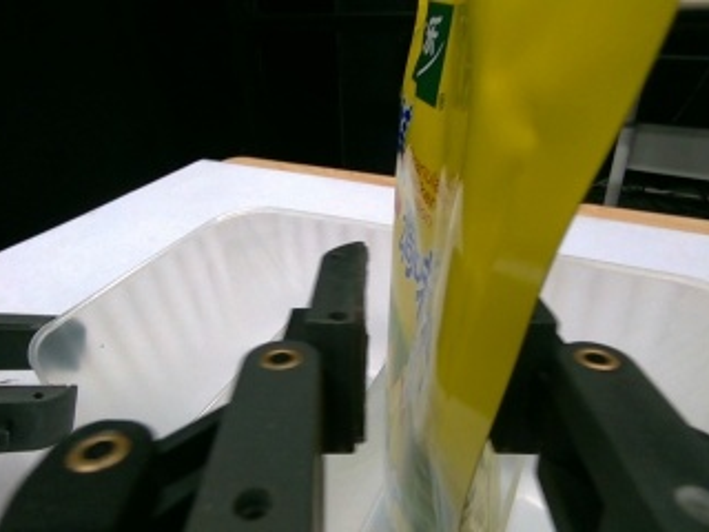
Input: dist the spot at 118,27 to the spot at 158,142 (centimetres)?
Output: 28.8cm
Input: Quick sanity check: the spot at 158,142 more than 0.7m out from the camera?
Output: Yes
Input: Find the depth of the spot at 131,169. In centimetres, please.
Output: 126.4cm
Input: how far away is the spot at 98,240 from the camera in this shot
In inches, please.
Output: 17.4in
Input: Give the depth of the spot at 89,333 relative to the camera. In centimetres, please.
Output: 19.5cm
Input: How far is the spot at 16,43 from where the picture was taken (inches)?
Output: 38.1in
